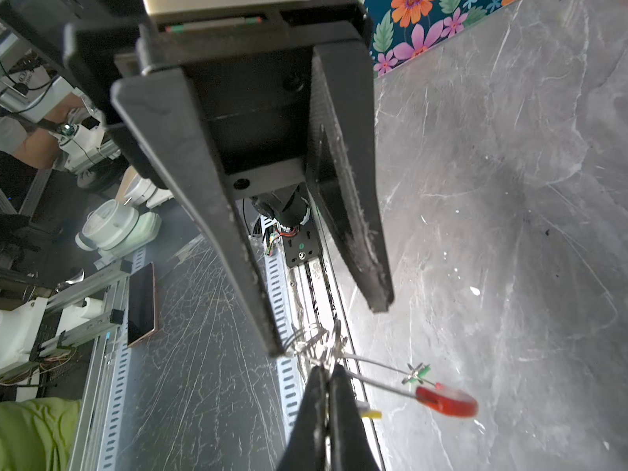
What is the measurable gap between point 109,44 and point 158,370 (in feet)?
1.90

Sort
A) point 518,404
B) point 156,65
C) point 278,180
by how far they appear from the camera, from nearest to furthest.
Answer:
point 156,65
point 278,180
point 518,404

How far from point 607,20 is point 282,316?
2.440 ft

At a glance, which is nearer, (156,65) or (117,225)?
(156,65)

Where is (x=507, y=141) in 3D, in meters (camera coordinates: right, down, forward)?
(0.318, -0.144, 0.415)

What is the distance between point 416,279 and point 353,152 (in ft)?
1.17

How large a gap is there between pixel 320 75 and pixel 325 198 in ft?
0.14

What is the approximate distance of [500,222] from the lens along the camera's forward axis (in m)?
0.38

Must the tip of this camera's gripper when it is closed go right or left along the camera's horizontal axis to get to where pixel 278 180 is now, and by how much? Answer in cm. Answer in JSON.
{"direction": "left", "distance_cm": 2.1}

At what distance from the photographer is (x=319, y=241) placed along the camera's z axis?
0.49 m

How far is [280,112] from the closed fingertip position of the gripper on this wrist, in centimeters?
9.5

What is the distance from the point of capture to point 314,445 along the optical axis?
0.208ft

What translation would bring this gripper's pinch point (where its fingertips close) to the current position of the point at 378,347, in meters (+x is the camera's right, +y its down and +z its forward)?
(0.091, 0.103, 0.287)

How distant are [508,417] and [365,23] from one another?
0.39 meters

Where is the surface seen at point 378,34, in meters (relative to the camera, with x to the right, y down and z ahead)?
(0.150, -0.436, 0.592)

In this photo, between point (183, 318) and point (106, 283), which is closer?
point (183, 318)

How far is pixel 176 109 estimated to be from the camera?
73 mm

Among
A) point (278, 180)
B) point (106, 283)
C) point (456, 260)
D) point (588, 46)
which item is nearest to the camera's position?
point (278, 180)

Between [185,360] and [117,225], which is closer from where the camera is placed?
[185,360]

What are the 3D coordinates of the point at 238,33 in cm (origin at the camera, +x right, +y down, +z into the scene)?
(-2.4, -6.0, 8.3)

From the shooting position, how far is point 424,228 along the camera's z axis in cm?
42.0

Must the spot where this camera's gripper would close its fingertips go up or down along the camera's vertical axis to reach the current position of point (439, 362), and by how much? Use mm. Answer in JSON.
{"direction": "down", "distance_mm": 108}

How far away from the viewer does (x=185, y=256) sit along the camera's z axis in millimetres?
620

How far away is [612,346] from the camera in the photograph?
0.918 ft

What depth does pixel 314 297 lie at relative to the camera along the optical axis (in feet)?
1.49

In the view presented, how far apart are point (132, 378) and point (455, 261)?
2.070 feet

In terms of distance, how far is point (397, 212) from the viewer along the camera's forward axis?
1.477 ft
